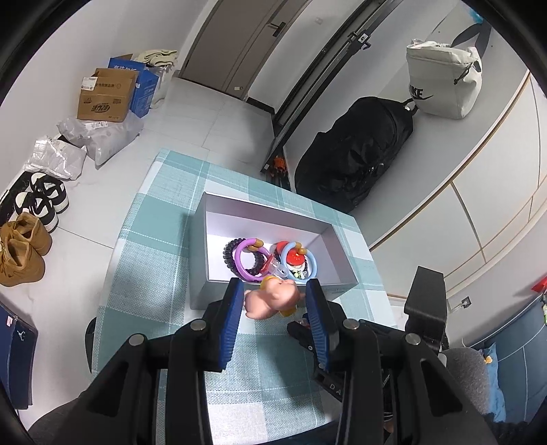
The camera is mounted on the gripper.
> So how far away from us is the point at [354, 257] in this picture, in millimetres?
386 mm
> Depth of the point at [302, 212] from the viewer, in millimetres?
392 mm
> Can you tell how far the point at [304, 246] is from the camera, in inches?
12 in
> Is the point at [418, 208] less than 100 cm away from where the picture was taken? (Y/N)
Y
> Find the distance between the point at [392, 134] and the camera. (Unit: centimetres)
45 cm
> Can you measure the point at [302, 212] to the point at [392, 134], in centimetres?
35 cm
